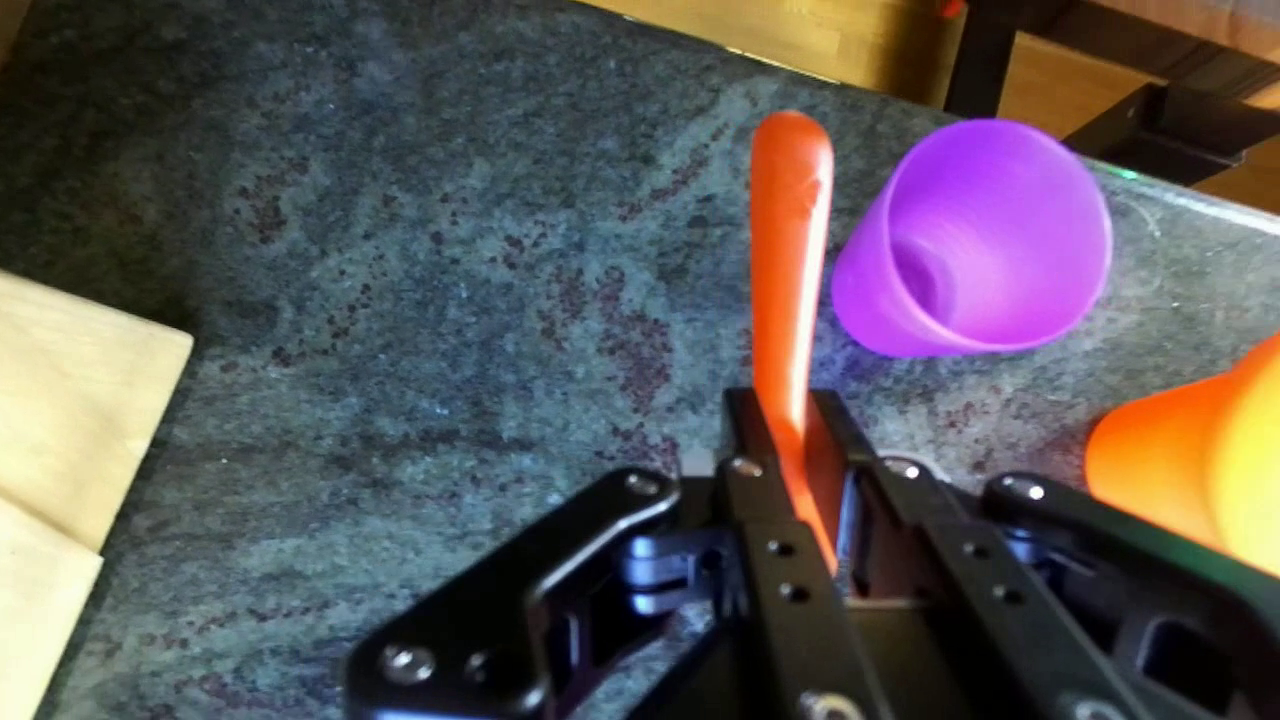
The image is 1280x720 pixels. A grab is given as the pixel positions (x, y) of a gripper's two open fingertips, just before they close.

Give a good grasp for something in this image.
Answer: [[887, 151], [1022, 366]]

